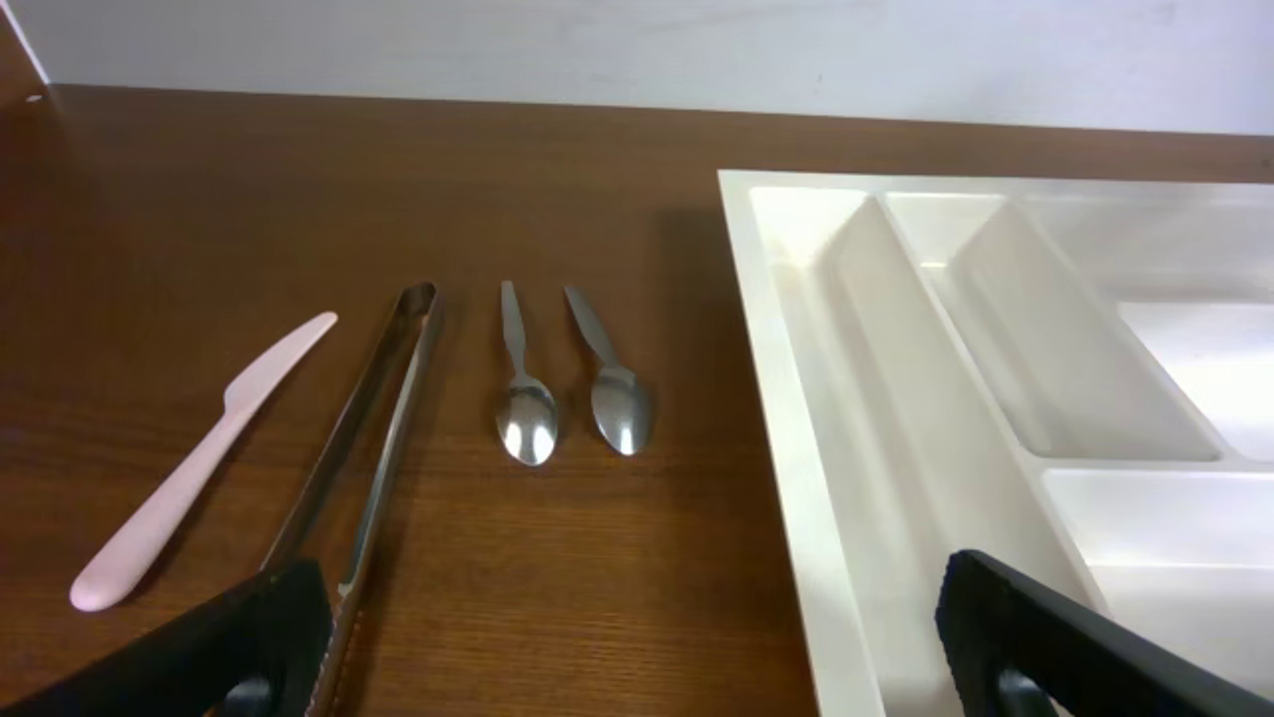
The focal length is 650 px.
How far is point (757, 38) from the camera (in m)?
0.546
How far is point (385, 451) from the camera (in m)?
0.284
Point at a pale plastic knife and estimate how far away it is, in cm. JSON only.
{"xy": [112, 574], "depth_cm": 23.7}
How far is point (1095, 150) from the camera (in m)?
0.548
